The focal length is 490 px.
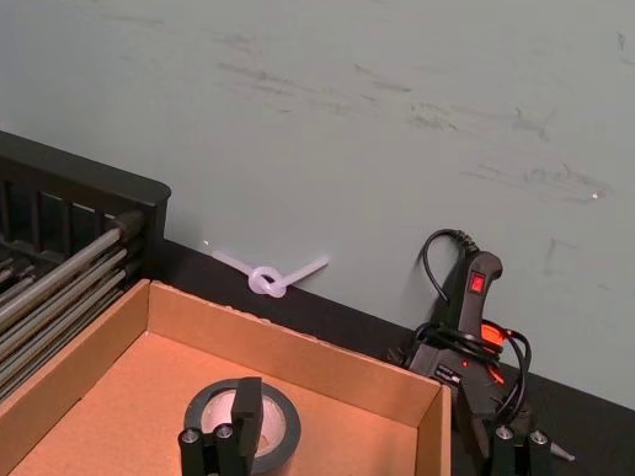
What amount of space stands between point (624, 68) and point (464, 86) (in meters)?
0.09

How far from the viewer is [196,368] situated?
30.8 centimetres

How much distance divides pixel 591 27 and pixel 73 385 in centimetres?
34.4

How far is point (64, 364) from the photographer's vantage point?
24.7 cm

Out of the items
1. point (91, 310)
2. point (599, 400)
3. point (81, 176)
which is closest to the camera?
point (91, 310)

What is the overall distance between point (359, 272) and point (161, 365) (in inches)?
6.33

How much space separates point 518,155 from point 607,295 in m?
0.12

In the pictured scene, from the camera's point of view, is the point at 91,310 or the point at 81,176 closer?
the point at 91,310

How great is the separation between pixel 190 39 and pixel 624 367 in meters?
0.40

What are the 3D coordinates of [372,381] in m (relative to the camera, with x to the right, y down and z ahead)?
(0.034, 0.089, 0.296)

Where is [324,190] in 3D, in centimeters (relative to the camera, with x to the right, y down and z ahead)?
(0.5, -3.6, 36.2)

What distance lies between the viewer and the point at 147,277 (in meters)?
0.32

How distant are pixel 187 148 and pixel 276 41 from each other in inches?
4.43

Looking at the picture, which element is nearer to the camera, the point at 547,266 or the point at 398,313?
the point at 547,266

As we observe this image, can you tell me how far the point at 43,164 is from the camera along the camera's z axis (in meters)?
0.31

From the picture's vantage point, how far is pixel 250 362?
0.32 metres

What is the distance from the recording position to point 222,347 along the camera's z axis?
31.6 cm

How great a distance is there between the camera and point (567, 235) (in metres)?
0.32

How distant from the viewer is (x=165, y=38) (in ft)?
1.16

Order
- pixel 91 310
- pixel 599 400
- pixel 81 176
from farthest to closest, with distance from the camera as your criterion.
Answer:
pixel 599 400 > pixel 81 176 > pixel 91 310

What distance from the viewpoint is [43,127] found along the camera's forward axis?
42.4 centimetres

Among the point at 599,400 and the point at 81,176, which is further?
the point at 599,400

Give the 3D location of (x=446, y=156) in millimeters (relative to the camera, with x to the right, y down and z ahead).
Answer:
(86, -54, 322)
